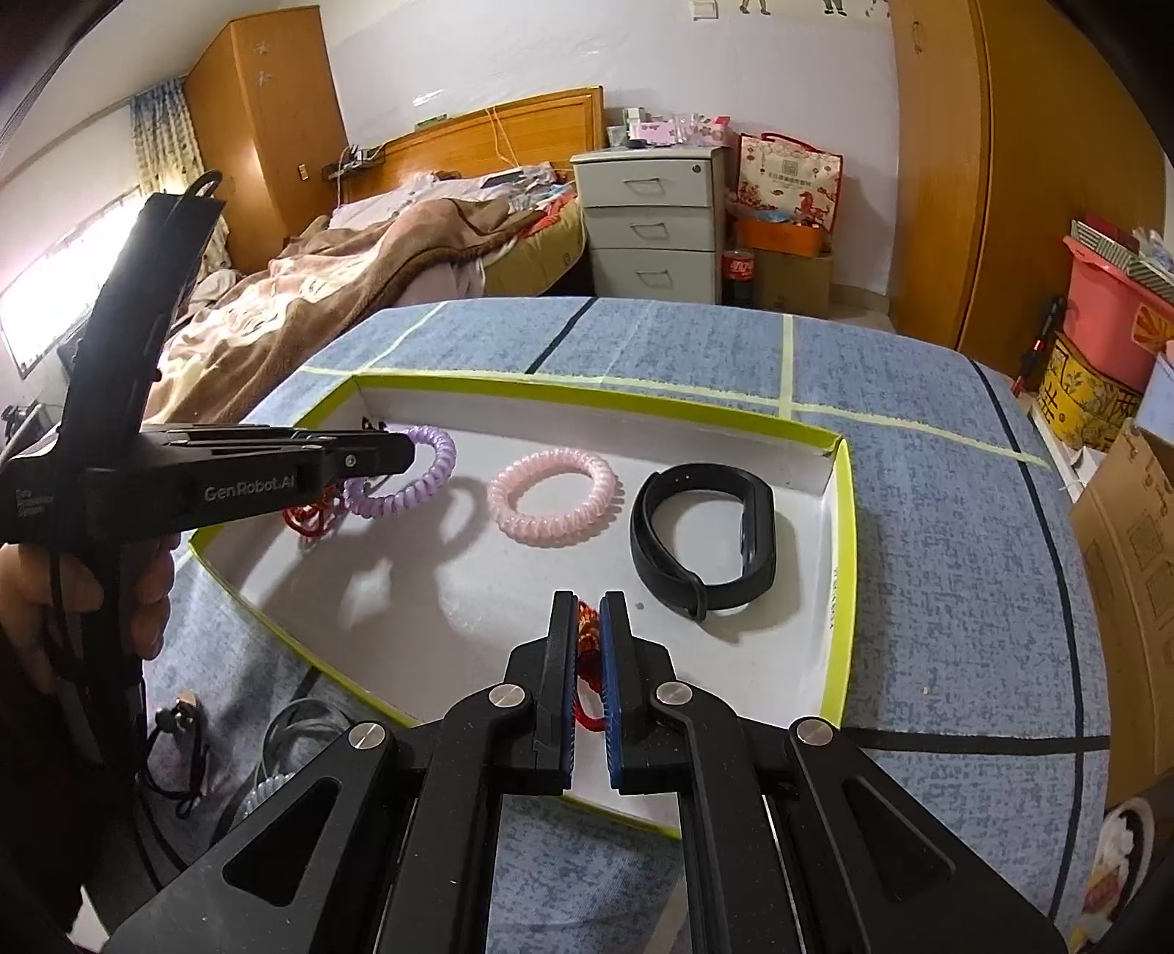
[INFO] estimated 3D distance, the brown blanket @ (238, 349) to the black wristband @ (679, 588) (centimeters): 86
